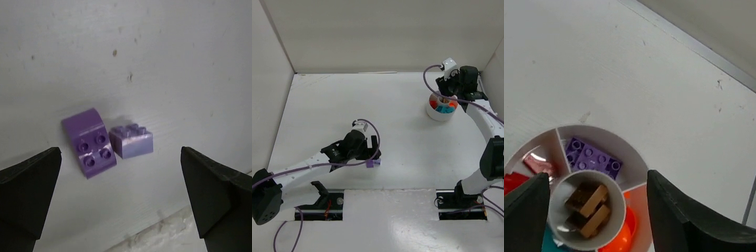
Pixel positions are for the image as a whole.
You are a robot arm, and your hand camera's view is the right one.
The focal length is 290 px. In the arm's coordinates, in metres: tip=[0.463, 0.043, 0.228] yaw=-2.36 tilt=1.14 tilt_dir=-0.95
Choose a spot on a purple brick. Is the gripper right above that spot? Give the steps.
Purple brick: at (591, 159)
Spot straight below the gripper: (565, 191)
Error right in the picture ≈ 0.030 m
Error up in the picture ≈ 0.033 m
Picture right, in the arm's axes = (cos(yaw), sin(yaw)) = (cos(-2.36), sin(-2.36)) = (-0.710, -0.704)
Picture up, in the arm's axes = (-sin(yaw), cos(yaw)) = (0.704, -0.710)
Move = error right × picture right + error up × picture up = 0.030 × (-0.710, -0.704) + 0.033 × (0.704, -0.710) = (0.002, -0.045) m
Goal = tip + move = (0.463, 0.043) + (0.002, -0.045) = (0.465, -0.002) m
Distance to move = √(0.002² + (-0.045)²) = 0.045 m
Lined up (within 0.02 m)? 0.045 ≥ 0.02, so no
